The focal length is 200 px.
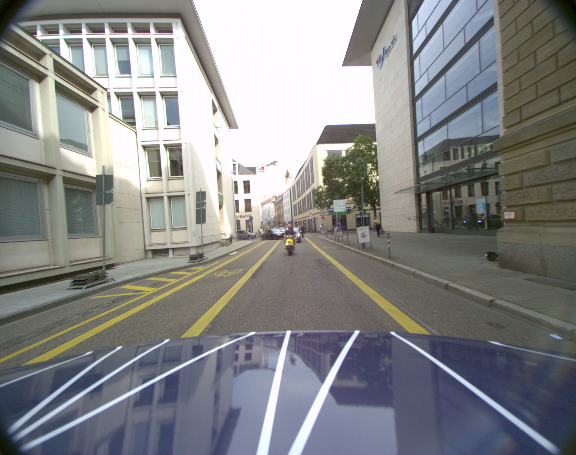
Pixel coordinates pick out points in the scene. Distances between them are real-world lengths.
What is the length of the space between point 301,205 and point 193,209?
54.4 metres

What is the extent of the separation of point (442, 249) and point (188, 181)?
14.1 m

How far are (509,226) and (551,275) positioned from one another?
1324mm

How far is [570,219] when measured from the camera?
154 inches

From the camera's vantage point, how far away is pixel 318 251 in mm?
13406

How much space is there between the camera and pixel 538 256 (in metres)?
4.40

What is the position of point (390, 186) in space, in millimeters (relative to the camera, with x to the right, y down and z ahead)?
(10806, -4589, 21583)

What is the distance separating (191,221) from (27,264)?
21.6ft

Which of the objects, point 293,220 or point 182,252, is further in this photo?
point 293,220

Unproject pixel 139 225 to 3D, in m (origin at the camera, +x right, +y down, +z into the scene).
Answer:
(-9.03, -0.24, 12.16)

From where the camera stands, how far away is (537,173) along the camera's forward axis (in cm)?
440

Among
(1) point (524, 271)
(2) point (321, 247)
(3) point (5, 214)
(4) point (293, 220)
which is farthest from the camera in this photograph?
(4) point (293, 220)

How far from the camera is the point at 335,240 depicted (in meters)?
17.6

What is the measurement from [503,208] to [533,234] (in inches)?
34.7

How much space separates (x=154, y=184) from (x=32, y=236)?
6.16m

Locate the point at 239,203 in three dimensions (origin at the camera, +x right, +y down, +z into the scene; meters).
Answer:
(-9.84, -5.19, 40.05)

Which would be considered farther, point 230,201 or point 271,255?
point 230,201

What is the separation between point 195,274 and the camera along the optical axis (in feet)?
28.1

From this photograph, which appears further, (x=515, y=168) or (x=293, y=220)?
(x=293, y=220)

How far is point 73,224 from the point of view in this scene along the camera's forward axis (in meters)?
8.79

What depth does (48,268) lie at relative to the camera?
7.47 meters

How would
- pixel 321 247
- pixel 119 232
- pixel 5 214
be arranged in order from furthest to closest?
pixel 321 247
pixel 119 232
pixel 5 214

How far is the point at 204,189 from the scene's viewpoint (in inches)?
586
